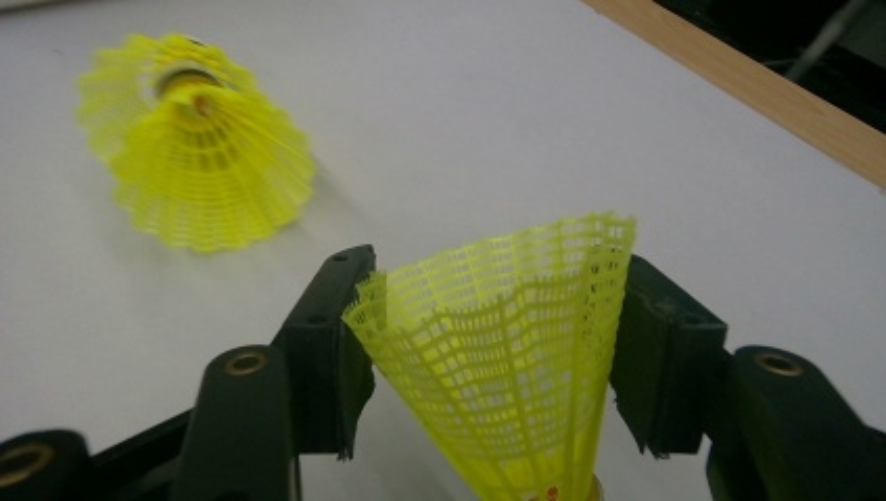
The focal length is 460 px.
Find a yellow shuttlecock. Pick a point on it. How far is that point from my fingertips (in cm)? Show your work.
Where the fingertips would meet: pixel (478, 276), depth ≈ 11.2 cm
Yellow shuttlecock: pixel (201, 149), depth ≈ 17.1 cm
Ahead = object depth - fingertip depth = 17.1 - 11.2 = 5.9 cm
Right of the fingertips ≈ -10.0 cm
Down from the fingertips ≈ -4.5 cm
Straight-line distance = √(ahead² + right² + down²) = √(5.9² + (-10.0)² + (-4.5)²) = 12.5 cm
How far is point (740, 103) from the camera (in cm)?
27.8
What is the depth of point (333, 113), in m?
0.23
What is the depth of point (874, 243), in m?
0.23
